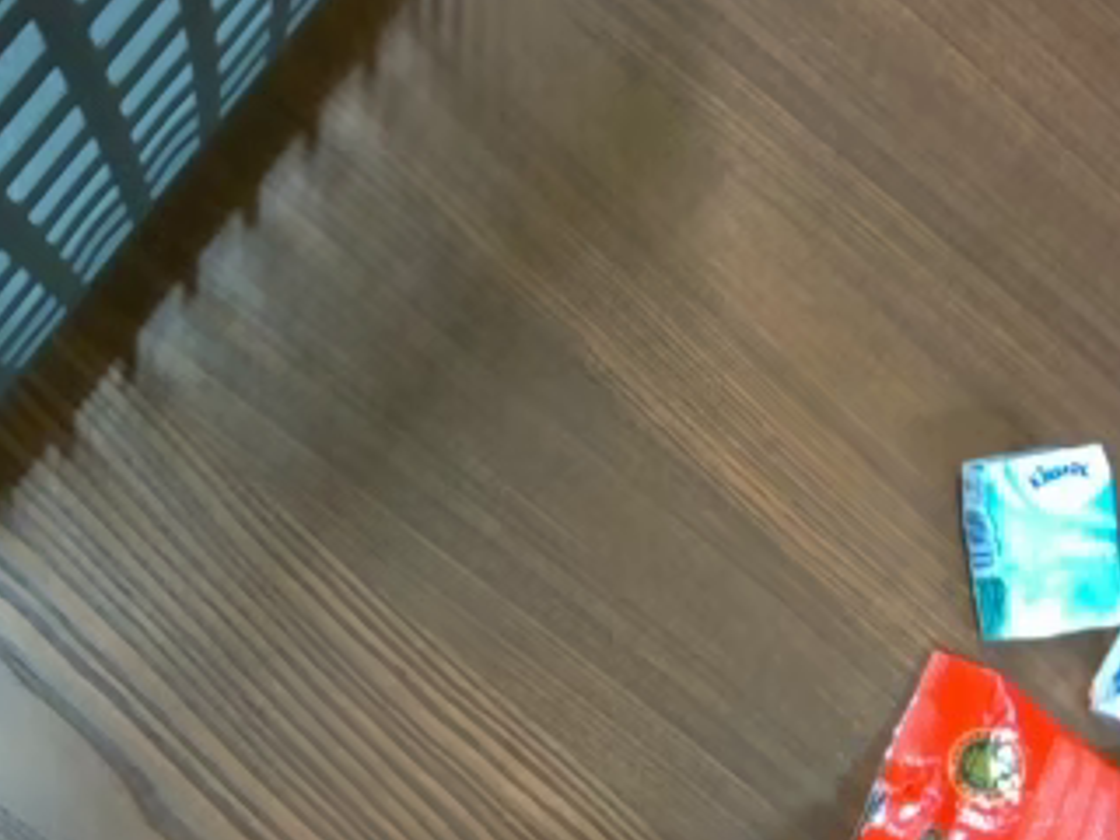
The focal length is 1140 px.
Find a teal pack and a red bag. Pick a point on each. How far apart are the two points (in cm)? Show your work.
Teal pack: pixel (1041, 519), depth ≈ 44.4 cm
Red bag: pixel (1002, 806), depth ≈ 45.0 cm
Difference across the image ≈ 11.4 cm
Depth difference = 45.0 - 44.4 = 0.6 cm
Straight-line distance = sqrt(difference across the image^2 + depth difference^2) = sqrt(11.4^2 + 0.6^2) = 11.4 cm
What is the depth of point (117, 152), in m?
0.305
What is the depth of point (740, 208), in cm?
45.9
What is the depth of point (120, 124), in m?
0.292
